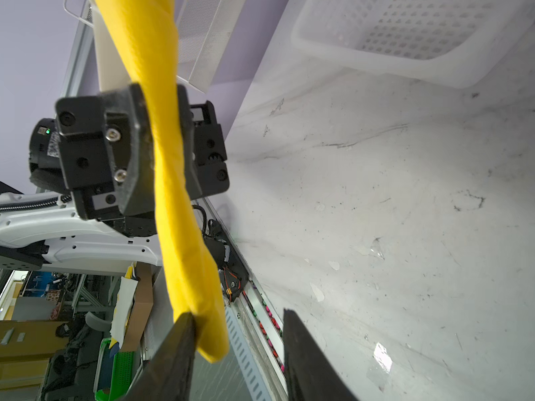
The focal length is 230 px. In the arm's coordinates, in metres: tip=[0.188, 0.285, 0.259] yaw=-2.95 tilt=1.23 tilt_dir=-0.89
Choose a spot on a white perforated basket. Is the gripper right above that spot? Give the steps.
White perforated basket: at (441, 42)
Spot straight below the gripper: (232, 322)
Offset right in the image ≈ 0.119 m
Offset up in the image ≈ 0.278 m
Image right, in the arm's axes = (cos(yaw), sin(yaw)) = (cos(-2.95), sin(-2.95)) = (-0.982, -0.190)
Image up, in the arm's axes = (-sin(yaw), cos(yaw)) = (0.190, -0.982)
Move = offset right * image right + offset up * image up = 0.119 * (-0.982, -0.190) + 0.278 * (0.190, -0.982) = (-0.064, -0.296) m
Goal = tip + move = (0.188, 0.285) + (-0.064, -0.296) = (0.124, -0.011) m
Distance to move = sqrt((-0.064)^2 + (-0.296)^2) = 0.303 m
Lined up (within 0.02 m)? 0.303 >= 0.02, so no
